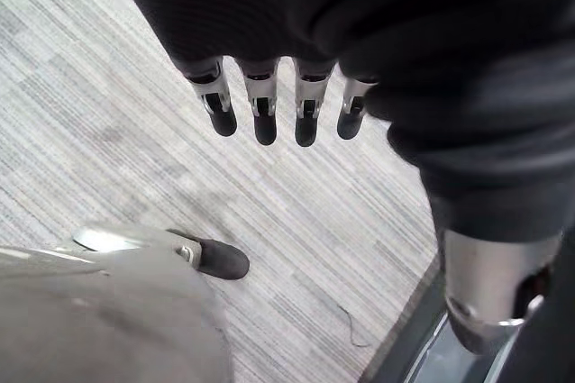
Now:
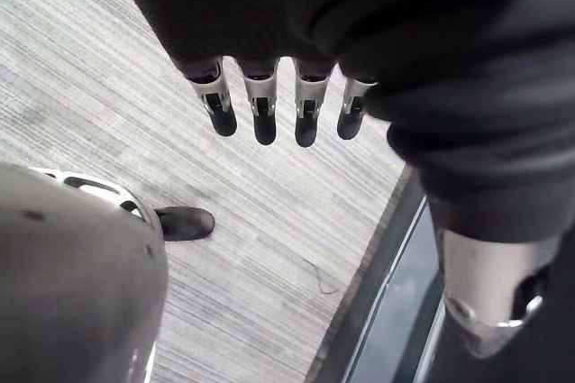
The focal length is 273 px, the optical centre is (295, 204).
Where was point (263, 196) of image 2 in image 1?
[305, 233]
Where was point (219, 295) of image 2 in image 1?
[248, 328]
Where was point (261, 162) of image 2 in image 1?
[308, 199]
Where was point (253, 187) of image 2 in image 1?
[297, 223]
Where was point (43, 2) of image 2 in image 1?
[137, 36]
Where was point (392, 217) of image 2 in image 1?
[437, 276]
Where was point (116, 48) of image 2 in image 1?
hidden
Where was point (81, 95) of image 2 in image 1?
[156, 121]
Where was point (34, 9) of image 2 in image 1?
[128, 41]
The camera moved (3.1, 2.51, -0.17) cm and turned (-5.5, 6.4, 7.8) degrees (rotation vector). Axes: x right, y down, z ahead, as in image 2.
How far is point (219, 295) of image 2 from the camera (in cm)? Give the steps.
Same point in image 1: (248, 328)
Lens distortion: small
With the camera's turn undone = (248, 328) rotated by (5.5, -6.4, -7.8) degrees = (234, 307)
Disparity in x = 234 − 219 = 15 px
Pixels from centre = 234 − 295 = -61 px
Depth = (focal length × move right − pixels from centre × move ahead) / disparity = (273 × 3.1 − (-61) × (-0.17)) / 15 = (846.3 − 10.37) / 15 = 835.93 / 15 = 55.7 cm
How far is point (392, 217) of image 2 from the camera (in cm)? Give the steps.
Same point in image 1: (437, 276)
Lens distortion: small
With the camera's turn undone = (437, 276) rotated by (5.5, -6.4, -7.8) degrees = (404, 229)
Disparity in x = 404 − 392 = 12 px
Pixels from centre = 404 − 295 = 109 px
Depth = (focal length × move right − pixels from centre × move ahead) / disparity = (273 × 3.1 − 109 × (-0.17)) / 12 = (846.3 − (-18.53)) / 12 = 864.83 / 12 = 72.1 cm
